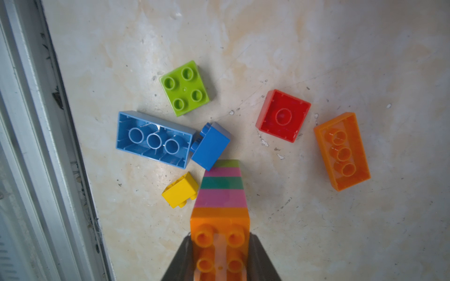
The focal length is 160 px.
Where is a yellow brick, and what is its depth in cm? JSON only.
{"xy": [181, 189], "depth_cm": 15.8}
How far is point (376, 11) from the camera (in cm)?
12.6
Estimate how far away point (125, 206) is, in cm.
18.4
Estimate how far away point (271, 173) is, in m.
0.17
